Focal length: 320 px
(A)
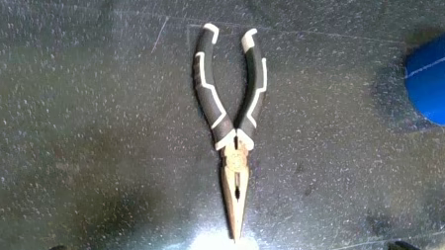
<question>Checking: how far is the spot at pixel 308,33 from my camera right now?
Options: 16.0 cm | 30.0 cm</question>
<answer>30.0 cm</answer>
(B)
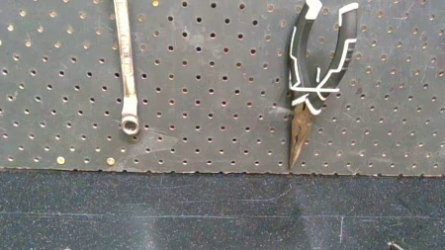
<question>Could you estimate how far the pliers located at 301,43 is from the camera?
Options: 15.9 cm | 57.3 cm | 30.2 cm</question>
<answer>30.2 cm</answer>
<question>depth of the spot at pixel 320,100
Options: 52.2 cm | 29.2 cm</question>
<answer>29.2 cm</answer>
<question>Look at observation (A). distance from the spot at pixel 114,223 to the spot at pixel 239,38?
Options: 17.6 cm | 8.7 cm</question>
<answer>17.6 cm</answer>
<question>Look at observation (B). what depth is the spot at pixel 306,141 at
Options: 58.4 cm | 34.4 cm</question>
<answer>34.4 cm</answer>
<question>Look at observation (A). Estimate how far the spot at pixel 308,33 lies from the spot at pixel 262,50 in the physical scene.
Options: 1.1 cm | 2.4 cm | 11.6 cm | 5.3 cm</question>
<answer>5.3 cm</answer>
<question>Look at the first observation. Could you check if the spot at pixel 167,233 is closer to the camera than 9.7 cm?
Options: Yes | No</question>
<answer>No</answer>
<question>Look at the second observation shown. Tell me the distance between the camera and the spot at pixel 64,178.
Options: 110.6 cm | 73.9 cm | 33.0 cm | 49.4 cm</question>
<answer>33.0 cm</answer>
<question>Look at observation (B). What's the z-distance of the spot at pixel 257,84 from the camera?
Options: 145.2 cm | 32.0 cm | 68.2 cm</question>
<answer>32.0 cm</answer>
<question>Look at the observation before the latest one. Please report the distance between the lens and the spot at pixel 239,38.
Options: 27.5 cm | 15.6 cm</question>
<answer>27.5 cm</answer>
